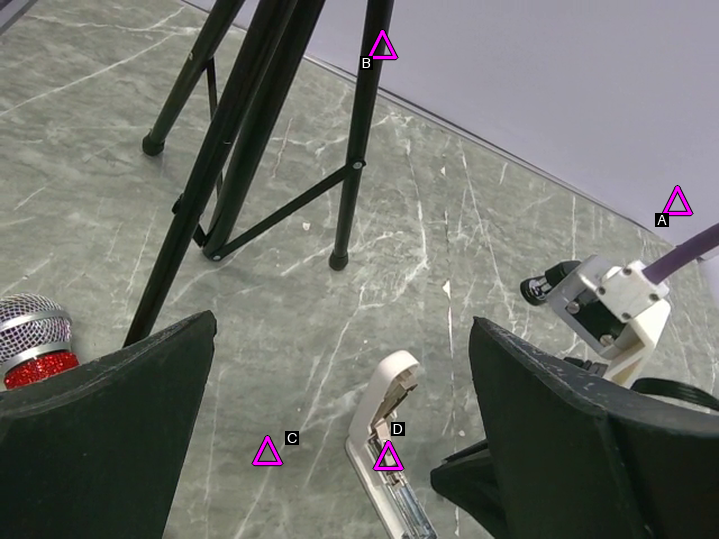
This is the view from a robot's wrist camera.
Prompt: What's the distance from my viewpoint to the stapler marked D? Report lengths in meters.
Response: Depth: 0.345 m.

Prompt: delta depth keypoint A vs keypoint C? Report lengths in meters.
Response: Around 0.446 m, I think.

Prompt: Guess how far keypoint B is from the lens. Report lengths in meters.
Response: Around 0.233 m.

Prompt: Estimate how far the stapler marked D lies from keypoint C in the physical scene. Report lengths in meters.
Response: That's roughly 0.094 m.

